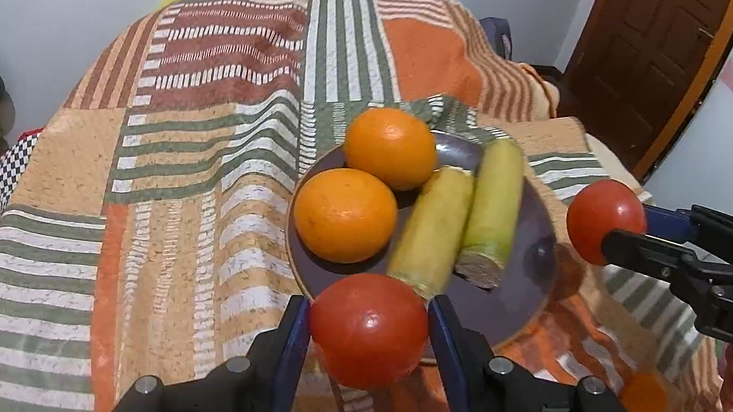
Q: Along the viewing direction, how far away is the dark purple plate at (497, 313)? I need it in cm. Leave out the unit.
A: 18.9
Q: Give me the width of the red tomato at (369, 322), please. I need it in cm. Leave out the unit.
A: 4.2
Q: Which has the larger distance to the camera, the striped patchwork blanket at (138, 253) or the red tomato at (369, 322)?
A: striped patchwork blanket
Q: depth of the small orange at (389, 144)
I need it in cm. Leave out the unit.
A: 20.5
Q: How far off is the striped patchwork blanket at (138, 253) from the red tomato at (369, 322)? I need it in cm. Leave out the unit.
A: 19.8
